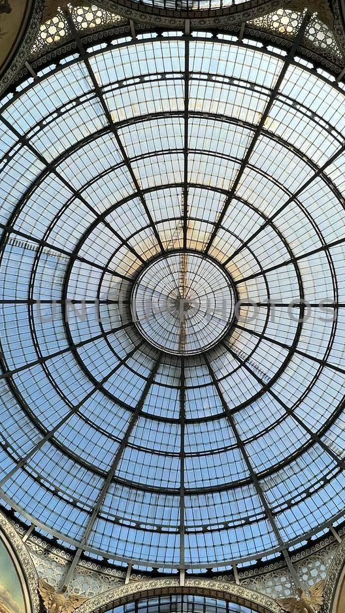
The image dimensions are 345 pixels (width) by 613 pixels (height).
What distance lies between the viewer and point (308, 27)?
24533 millimetres

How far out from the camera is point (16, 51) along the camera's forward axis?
23.6m

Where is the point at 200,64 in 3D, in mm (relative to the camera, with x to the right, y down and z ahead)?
(880, -7666, 27168)

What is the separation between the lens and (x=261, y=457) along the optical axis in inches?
1236

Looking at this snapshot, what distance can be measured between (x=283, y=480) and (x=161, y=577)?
5.52m

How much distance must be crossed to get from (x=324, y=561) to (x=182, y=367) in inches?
345

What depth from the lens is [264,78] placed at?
2698 cm

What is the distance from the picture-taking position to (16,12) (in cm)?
2275

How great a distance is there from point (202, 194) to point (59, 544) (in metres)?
13.2

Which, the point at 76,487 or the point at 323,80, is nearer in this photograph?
the point at 323,80

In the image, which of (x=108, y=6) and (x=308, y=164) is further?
(x=308, y=164)

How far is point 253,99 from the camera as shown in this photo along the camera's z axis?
27956mm

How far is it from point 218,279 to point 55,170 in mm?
7226

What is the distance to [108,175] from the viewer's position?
29.8 metres

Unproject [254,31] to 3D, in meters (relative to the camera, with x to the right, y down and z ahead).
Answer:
(2.41, -8.10, 25.23)

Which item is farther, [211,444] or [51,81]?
[211,444]

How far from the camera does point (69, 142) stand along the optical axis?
93.6ft

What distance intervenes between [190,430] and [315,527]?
5.99 metres

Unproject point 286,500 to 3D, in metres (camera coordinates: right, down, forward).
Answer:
(4.06, 6.89, 30.46)

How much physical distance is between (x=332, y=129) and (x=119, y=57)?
7.13m

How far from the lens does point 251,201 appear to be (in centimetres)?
3039
